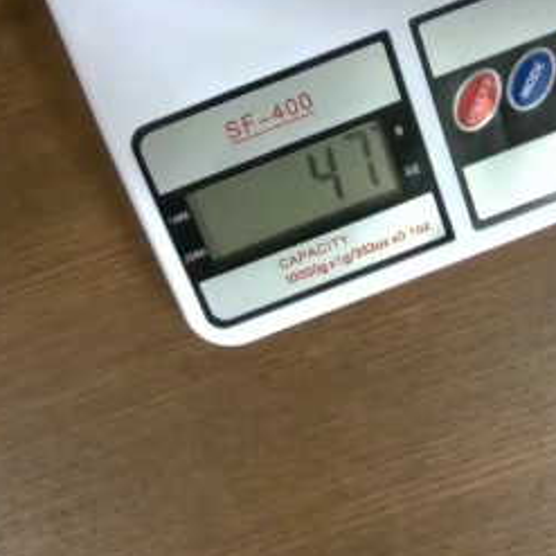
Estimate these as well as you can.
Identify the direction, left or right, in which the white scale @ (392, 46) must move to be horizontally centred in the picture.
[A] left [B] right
A

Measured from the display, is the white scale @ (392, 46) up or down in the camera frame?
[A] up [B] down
A

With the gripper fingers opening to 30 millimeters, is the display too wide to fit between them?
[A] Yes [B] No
B

